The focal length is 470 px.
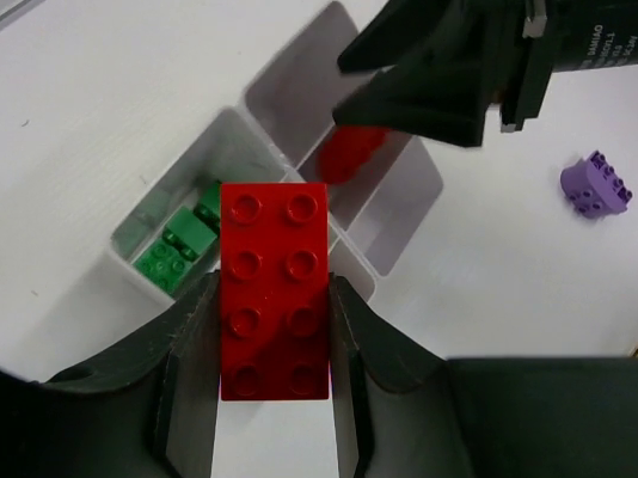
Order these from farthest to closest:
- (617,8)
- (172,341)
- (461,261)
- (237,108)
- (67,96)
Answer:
(461,261) > (67,96) > (237,108) > (617,8) > (172,341)

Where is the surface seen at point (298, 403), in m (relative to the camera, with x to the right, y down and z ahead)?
(-0.016, 0.123, 0.354)

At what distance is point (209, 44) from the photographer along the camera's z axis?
14.92 inches

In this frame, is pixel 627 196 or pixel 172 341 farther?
pixel 627 196

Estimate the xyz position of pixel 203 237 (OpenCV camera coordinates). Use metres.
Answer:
(-0.078, -0.001, 0.315)

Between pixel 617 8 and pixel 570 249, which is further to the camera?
pixel 570 249

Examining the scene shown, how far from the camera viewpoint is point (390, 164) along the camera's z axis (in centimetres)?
31.3

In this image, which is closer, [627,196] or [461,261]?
[461,261]

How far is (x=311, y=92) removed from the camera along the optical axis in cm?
35.0

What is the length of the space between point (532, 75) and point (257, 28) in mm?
276

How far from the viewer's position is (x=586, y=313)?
472 mm

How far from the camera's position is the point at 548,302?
1.501 feet

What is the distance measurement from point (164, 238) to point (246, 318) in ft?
0.653

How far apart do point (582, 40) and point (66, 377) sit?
0.209 meters

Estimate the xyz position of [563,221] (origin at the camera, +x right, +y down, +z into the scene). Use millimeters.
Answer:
(248, -18, 483)

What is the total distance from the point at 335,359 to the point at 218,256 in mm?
234

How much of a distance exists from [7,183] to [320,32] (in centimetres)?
23.3

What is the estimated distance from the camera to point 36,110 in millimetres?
322

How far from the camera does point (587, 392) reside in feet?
0.110

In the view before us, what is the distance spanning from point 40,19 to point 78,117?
0.081 metres

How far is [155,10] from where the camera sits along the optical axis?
14.48 inches

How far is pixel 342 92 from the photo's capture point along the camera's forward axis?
0.333 meters

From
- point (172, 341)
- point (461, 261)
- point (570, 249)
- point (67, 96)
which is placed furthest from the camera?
point (570, 249)
